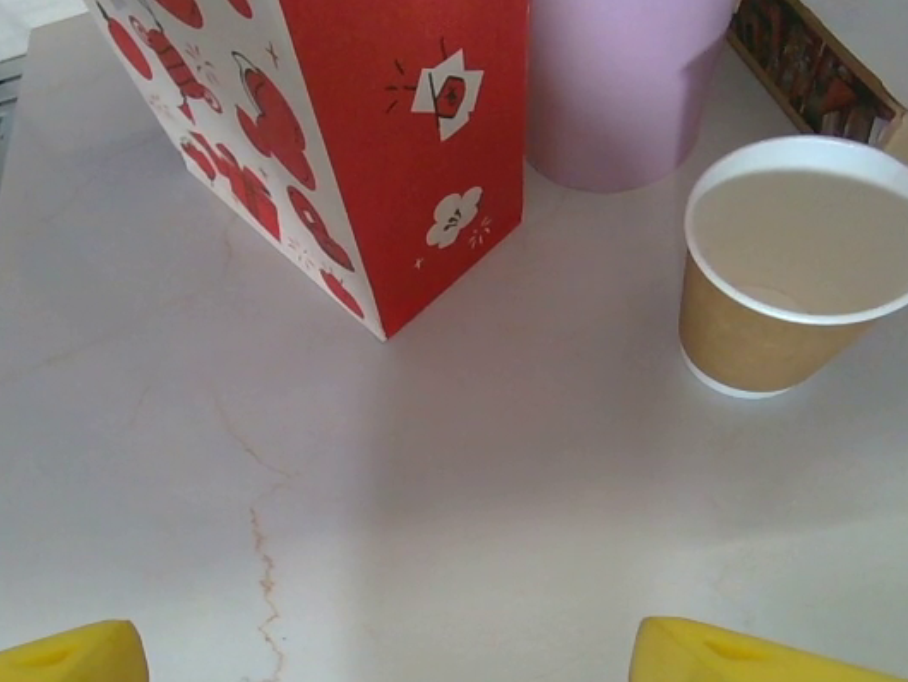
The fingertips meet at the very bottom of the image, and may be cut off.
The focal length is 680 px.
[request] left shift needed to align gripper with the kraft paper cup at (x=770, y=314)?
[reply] No
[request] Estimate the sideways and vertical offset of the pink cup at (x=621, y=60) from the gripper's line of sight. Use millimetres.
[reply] right 111; up 81
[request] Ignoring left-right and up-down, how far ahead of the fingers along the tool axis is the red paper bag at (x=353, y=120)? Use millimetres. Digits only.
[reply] 198
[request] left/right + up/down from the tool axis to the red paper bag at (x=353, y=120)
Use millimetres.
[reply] left 11; up 59
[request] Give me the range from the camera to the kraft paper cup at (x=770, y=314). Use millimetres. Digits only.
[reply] 239
